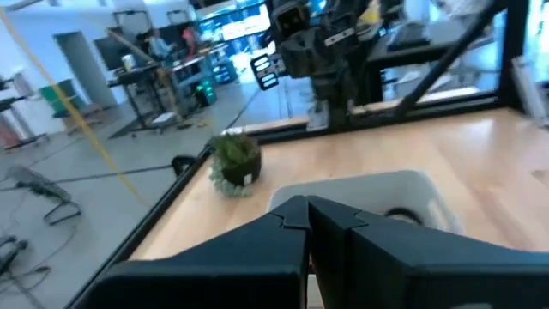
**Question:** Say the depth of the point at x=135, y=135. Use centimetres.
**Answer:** roughly 443.8 centimetres

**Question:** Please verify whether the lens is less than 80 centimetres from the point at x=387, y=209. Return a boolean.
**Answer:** true

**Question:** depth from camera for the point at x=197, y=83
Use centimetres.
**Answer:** roughly 456.9 centimetres

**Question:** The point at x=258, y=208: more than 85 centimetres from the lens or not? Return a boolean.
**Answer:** false

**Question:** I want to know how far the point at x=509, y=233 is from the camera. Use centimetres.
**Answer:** roughly 32.4 centimetres

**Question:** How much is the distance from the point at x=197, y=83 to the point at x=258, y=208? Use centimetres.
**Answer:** roughly 446.2 centimetres

